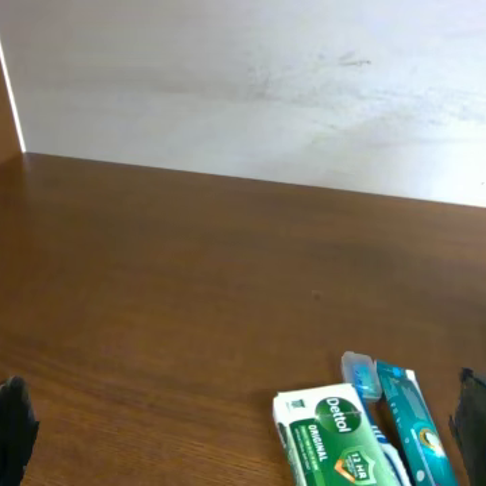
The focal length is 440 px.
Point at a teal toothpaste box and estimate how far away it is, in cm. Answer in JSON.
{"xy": [428, 463], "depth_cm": 24.6}
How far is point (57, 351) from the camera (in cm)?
34.8
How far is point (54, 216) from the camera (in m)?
0.551
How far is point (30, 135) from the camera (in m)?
0.756
